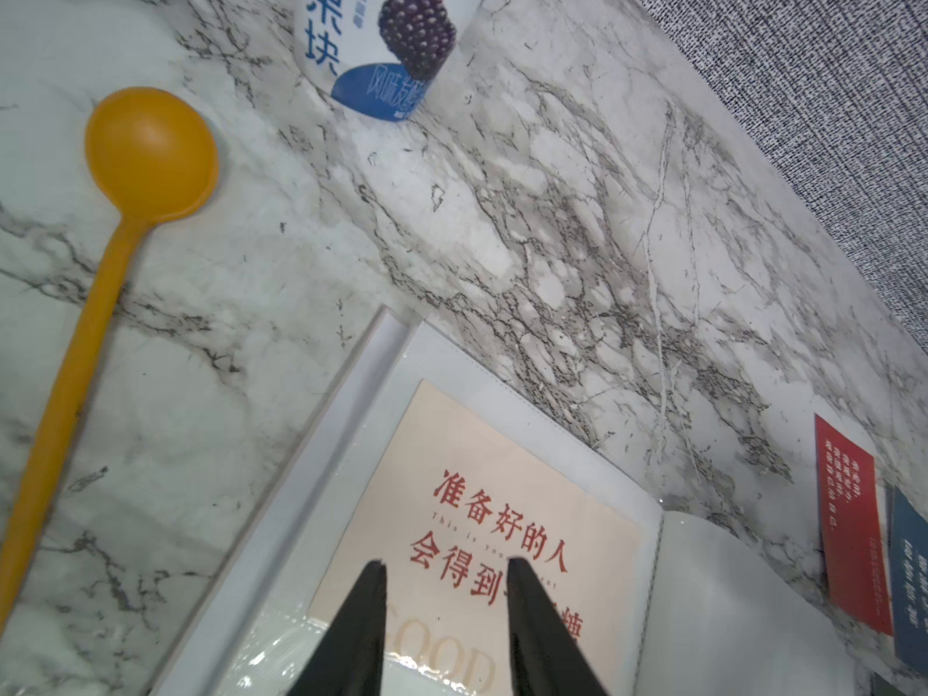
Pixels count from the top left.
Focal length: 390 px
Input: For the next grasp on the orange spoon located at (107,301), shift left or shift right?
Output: Left
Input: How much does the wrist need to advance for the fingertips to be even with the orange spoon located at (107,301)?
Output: 0.059 m
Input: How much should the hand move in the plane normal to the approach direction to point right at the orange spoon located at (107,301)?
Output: 0.109 m left; 0.045 m up
